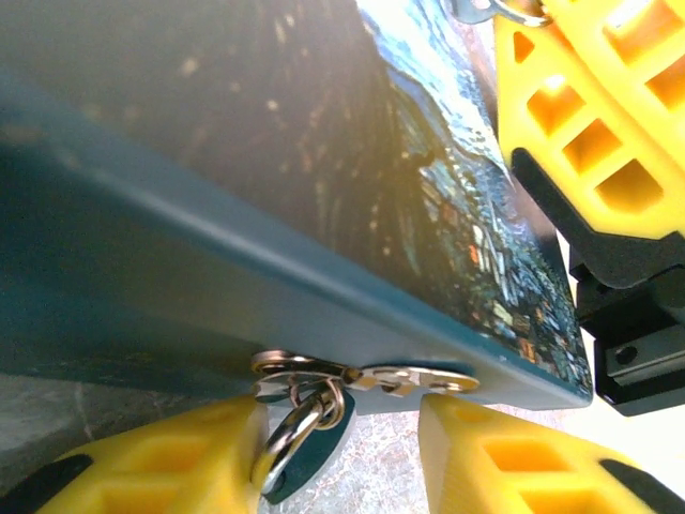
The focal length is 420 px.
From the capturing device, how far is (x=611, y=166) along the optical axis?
3.31 inches

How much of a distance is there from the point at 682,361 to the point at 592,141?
5.8 centimetres

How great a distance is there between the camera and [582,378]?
0.094 m

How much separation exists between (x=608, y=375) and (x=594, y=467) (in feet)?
0.207

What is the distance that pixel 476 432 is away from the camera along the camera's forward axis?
0.072 metres

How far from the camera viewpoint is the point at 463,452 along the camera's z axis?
6.6 cm

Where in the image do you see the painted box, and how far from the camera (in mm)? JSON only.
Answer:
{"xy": [321, 161], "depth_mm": 45}

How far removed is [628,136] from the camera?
0.080 metres

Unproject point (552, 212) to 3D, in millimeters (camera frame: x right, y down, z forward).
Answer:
(50, -10, 96)

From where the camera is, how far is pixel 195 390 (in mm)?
90

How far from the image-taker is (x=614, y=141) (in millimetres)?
83

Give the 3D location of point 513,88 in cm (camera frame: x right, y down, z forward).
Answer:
(3.8, -3.7, 9.1)

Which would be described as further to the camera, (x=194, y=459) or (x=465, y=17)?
(x=465, y=17)

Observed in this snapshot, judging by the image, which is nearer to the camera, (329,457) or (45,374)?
(45,374)

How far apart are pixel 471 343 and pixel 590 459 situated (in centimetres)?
2.7

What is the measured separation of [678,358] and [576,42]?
7.7cm

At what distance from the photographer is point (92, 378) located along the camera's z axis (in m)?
0.079
